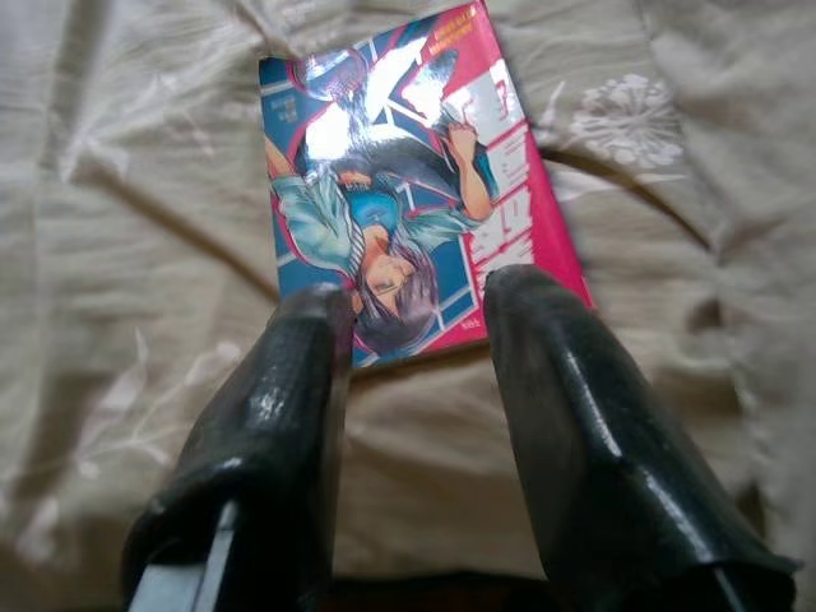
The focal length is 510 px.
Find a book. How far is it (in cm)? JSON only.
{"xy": [408, 230], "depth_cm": 27.3}
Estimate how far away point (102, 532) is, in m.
0.274
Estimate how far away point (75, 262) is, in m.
0.333
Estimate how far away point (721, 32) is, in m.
0.209
